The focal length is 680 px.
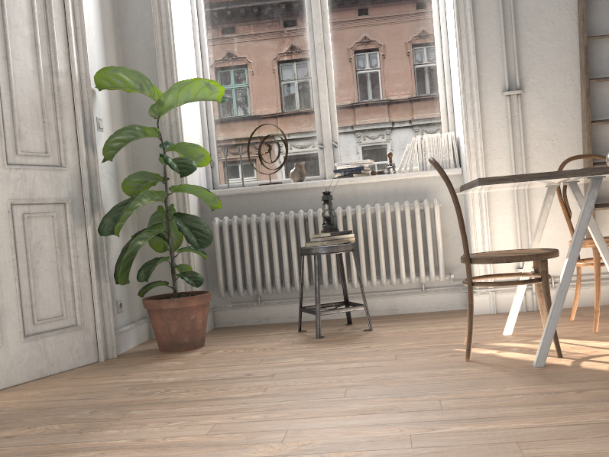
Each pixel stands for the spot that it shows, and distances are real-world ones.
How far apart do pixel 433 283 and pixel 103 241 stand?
2120 millimetres

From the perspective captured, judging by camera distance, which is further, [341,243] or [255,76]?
[255,76]

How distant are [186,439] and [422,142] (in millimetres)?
2883

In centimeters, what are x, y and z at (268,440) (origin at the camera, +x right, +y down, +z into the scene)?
(-11, 66, 210)

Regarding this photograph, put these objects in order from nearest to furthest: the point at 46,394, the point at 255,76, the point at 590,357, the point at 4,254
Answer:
the point at 590,357, the point at 46,394, the point at 4,254, the point at 255,76

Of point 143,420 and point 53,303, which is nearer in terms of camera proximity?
point 143,420

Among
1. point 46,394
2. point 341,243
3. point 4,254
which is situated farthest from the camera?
point 341,243

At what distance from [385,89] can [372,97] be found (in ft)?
0.35

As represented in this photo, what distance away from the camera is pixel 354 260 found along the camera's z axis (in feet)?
13.1

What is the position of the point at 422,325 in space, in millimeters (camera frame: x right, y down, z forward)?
(706, 576, 3999)

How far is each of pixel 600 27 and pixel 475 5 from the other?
2.53 feet

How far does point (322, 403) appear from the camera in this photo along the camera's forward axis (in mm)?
2468

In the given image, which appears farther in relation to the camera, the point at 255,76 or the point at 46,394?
the point at 255,76

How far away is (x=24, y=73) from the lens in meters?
3.54

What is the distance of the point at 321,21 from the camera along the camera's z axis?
478cm

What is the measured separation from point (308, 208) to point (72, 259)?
1595mm

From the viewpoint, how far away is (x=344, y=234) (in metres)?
4.05

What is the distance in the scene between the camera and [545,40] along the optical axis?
414 cm

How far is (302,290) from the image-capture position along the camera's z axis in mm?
4186

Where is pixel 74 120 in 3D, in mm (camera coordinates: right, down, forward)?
(-1250, -588, 3771)

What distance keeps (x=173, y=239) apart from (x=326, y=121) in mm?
1383

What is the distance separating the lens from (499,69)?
13.7ft

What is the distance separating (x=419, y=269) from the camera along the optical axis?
14.3 ft
